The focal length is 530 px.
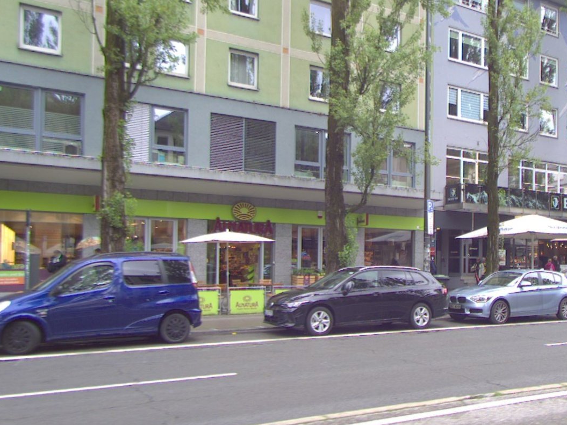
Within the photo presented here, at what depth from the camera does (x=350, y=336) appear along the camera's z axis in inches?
414

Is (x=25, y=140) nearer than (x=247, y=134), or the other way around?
(x=25, y=140)

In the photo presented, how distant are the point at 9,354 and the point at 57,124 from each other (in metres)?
12.8

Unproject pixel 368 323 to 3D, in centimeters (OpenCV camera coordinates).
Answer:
(209, 262, 1273)

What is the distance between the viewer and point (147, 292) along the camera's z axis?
10.3m

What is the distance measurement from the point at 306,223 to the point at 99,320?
14677mm

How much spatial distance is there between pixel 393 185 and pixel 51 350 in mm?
16606

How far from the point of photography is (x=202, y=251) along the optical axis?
70.8 ft

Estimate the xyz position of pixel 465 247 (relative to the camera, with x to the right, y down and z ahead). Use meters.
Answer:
(9.90, 1.78, 27.82)

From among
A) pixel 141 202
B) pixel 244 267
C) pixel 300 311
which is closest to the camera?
pixel 300 311

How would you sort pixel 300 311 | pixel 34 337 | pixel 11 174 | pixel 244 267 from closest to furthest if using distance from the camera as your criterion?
pixel 34 337 < pixel 300 311 < pixel 11 174 < pixel 244 267

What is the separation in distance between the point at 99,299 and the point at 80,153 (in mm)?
9768

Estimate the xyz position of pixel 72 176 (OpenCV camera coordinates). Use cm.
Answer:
(-724, -116, 1973)

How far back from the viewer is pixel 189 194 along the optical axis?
21569mm

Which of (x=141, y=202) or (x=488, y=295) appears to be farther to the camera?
(x=141, y=202)

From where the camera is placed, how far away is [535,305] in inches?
542

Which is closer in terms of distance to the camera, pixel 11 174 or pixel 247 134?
pixel 11 174

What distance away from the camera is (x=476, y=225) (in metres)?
23.7

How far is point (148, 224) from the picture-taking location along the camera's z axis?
827 inches

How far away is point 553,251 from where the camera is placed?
121ft

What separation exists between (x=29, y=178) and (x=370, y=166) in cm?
1167

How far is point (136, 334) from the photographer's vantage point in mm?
11247

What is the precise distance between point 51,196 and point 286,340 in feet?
42.3
